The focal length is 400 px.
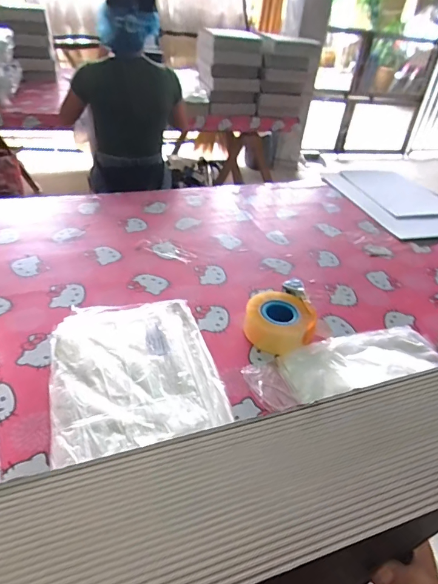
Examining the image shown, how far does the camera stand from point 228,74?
1.95 metres

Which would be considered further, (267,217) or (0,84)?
(0,84)

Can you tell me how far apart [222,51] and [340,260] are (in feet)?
4.56

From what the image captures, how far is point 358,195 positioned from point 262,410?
110.2cm

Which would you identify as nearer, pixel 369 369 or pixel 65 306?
pixel 369 369

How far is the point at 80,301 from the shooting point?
31.71 inches

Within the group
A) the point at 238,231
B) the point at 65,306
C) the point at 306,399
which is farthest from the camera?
the point at 238,231

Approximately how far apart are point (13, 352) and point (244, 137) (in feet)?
6.10

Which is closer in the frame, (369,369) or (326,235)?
(369,369)

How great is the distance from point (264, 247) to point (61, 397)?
648mm

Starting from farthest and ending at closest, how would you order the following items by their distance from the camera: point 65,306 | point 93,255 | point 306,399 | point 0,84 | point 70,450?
point 0,84
point 93,255
point 65,306
point 306,399
point 70,450

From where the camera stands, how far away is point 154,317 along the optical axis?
27.72 inches

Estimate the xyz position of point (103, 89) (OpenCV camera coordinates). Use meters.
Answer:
(-0.422, -0.739, 1.447)

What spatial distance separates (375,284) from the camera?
3.113ft

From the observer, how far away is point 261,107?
7.013 ft

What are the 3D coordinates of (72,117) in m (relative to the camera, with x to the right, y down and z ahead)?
(-0.599, -0.713, 1.619)

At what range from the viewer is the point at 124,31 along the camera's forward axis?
50.77 inches

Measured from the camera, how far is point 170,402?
590mm

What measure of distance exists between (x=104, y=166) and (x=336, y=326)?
117.4 centimetres

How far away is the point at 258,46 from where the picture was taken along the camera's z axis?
6.255ft

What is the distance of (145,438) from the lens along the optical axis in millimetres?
545

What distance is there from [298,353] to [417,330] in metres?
0.29

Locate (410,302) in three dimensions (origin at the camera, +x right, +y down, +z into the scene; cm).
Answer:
(42.9, 2.2, 88.7)
